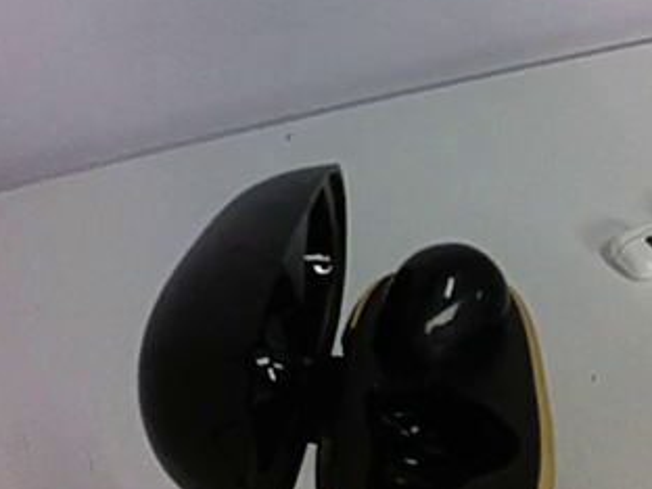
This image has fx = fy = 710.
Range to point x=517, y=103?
68.8 centimeters.
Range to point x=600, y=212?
56.0 centimeters.
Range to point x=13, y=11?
50.1 centimeters.
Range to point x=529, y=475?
7.1 centimeters.
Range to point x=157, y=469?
38.8 centimeters.
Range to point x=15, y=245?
52.0 centimeters.
